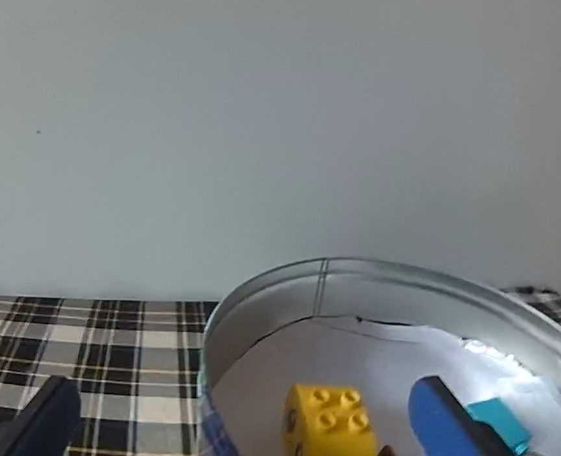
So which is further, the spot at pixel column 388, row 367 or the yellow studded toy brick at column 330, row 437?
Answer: the spot at pixel column 388, row 367
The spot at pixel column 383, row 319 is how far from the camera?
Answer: 34.3 cm
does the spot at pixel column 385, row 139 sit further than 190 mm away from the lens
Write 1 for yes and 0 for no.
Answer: 1
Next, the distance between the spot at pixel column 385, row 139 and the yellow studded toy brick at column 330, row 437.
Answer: 27.6 cm
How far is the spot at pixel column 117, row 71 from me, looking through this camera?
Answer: 28.9 cm
